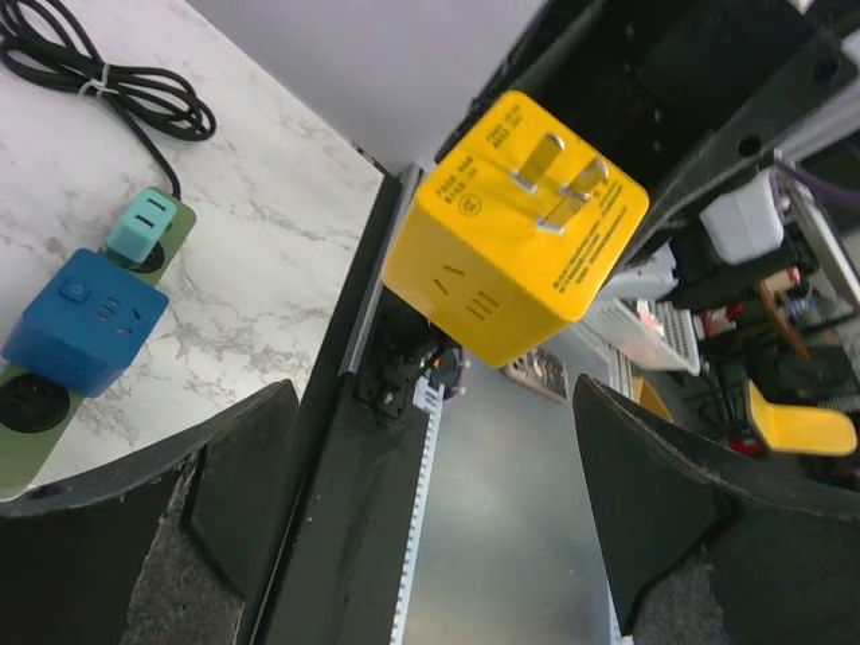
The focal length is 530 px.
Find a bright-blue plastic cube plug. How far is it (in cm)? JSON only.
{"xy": [85, 328], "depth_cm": 29.6}
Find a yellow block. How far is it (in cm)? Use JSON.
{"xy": [481, 258], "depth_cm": 14.5}
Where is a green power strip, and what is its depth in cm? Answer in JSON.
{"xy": [24, 450], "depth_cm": 30.4}
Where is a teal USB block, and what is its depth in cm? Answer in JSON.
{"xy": [151, 214], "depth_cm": 36.8}
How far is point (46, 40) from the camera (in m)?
0.42
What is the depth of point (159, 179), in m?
0.47
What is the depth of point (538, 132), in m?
0.17
